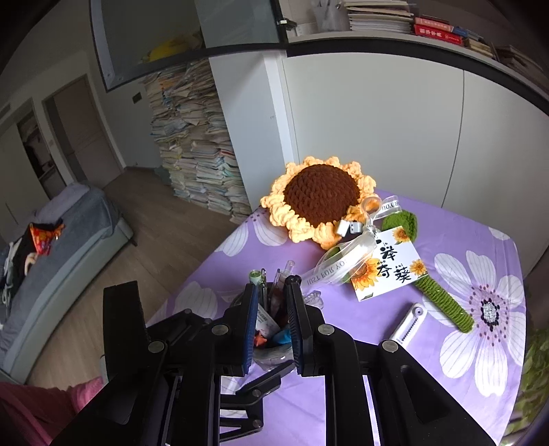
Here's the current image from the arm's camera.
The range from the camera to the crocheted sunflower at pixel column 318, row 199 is 315 mm.
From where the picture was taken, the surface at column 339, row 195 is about 314 mm away.
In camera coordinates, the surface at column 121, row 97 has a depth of 1644 mm.
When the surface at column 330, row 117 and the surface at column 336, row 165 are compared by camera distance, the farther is the surface at column 330, row 117.
